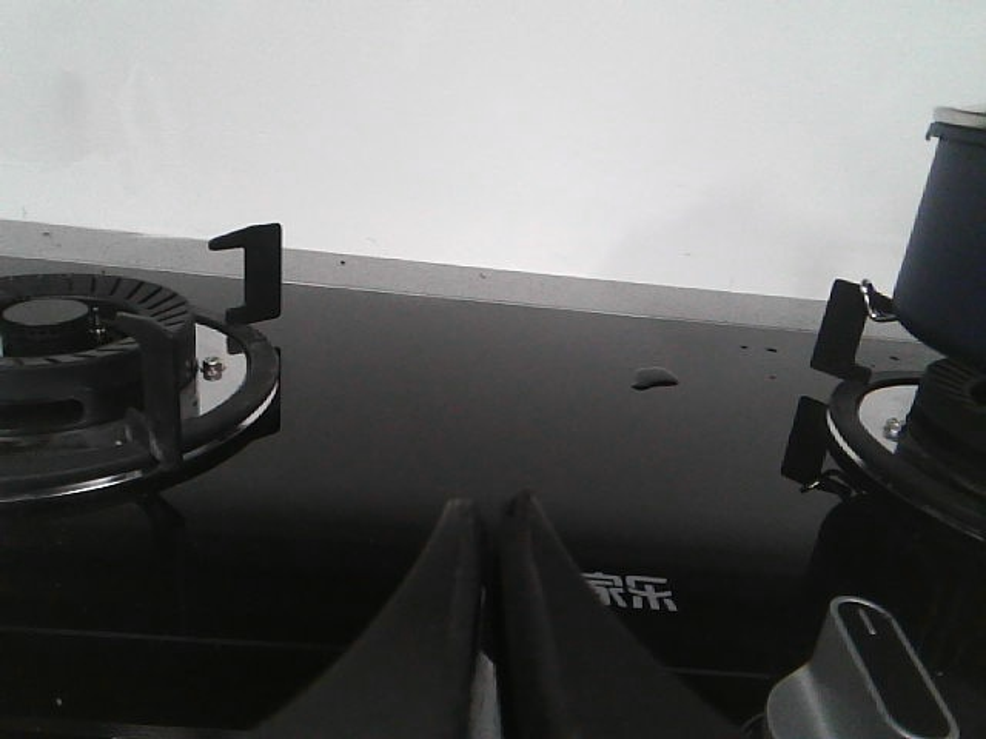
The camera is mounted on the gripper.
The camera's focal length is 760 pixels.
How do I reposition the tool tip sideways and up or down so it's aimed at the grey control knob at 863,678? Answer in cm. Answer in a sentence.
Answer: Slide 8.5 cm to the right and 6.1 cm down.
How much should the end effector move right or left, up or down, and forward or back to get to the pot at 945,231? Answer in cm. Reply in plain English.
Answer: Roughly 17.7 cm to the right, 0.7 cm up and 19.2 cm forward.
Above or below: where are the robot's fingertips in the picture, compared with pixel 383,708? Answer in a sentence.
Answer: The robot's fingertips appear above pixel 383,708 in the picture.
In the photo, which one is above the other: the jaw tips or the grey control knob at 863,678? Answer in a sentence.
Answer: The jaw tips appear above the grey control knob at 863,678 in the photo.
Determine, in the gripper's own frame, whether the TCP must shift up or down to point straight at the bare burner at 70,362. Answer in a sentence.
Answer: For pointing at the bare burner at 70,362, the required vertical shift in gripper coordinates is down.
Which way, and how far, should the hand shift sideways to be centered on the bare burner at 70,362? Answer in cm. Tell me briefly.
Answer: Looks like 14.9 cm to the left.
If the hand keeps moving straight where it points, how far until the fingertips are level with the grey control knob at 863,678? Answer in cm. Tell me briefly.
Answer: Looks like 3.7 cm.
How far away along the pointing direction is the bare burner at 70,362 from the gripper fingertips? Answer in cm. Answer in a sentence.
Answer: The bare burner at 70,362 is 15.8 cm ahead.
